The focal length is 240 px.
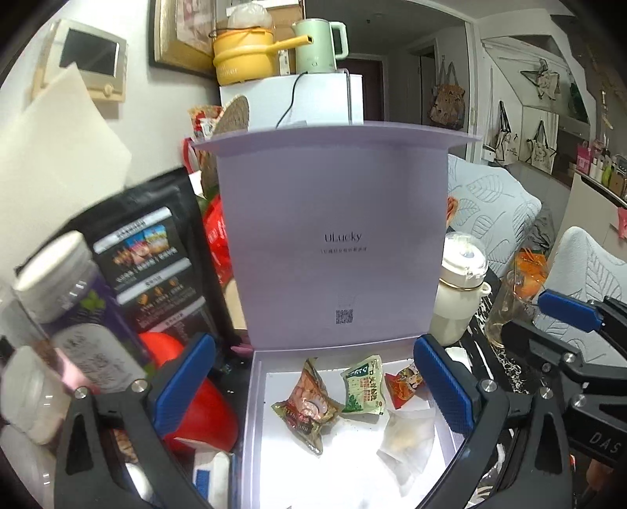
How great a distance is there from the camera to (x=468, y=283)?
243mm

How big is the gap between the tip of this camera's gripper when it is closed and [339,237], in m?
0.11

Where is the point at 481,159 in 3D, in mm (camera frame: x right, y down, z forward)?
(1325, -825, 1402)

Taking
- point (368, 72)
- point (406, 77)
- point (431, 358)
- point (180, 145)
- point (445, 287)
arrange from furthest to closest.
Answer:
point (368, 72) → point (406, 77) → point (180, 145) → point (445, 287) → point (431, 358)

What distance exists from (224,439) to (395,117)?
3.80 metres

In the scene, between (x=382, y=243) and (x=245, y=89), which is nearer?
(x=382, y=243)

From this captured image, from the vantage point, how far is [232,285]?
34.6 cm

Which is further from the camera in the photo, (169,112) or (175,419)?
(169,112)

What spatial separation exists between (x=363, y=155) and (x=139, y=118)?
1.688 feet

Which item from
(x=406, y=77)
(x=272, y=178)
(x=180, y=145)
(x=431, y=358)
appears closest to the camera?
(x=431, y=358)

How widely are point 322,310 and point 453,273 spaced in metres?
0.16

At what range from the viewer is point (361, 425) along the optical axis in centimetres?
23.7

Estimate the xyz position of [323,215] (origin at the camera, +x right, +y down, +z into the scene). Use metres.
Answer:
(0.010, -0.044, 0.214)

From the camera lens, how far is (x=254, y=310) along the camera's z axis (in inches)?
9.91

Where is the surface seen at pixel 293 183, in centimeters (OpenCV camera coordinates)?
(-1.6, -7.1, 20.2)

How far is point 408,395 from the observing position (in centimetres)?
24.3

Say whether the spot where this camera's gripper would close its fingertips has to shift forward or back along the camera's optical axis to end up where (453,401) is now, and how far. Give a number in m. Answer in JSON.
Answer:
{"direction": "back", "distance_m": 0.063}

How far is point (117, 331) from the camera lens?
107mm

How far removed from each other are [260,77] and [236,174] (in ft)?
2.38

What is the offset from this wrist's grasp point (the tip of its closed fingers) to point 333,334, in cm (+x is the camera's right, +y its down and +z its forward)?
(2.4, 4.6, 13.8)

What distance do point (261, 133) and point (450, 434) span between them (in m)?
0.34

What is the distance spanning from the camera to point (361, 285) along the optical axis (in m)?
0.24

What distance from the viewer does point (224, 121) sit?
36.6 cm

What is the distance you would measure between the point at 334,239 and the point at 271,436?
0.24 m

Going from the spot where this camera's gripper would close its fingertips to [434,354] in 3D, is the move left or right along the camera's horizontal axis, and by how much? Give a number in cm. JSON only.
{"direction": "right", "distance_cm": 5.4}

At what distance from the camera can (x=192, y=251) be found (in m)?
0.22

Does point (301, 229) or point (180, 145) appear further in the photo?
point (180, 145)
